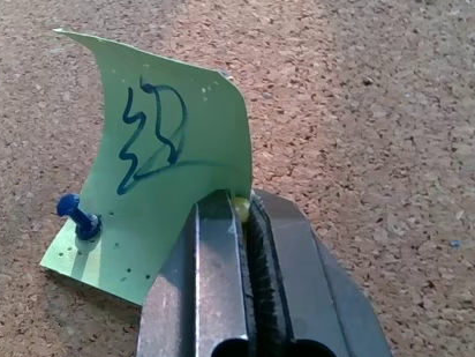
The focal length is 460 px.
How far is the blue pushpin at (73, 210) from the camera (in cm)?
12.4
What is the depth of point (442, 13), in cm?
12.5
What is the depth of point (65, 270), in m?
0.12
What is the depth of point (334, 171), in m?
0.11
